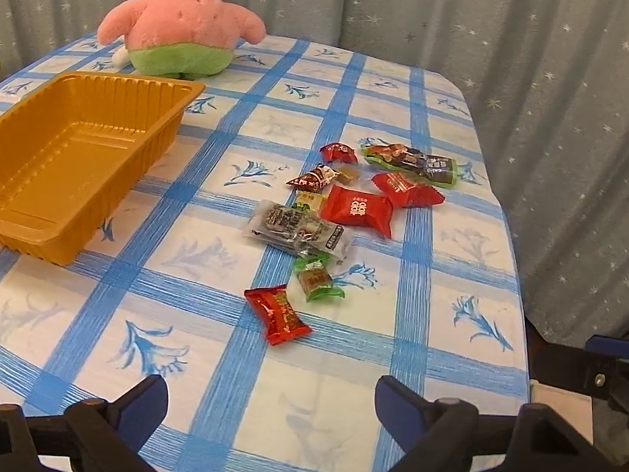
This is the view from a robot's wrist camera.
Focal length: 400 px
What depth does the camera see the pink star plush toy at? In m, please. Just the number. 0.440
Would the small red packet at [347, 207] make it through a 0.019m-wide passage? No
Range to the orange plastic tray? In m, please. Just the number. 0.368
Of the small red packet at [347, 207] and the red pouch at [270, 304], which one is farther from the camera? small red packet
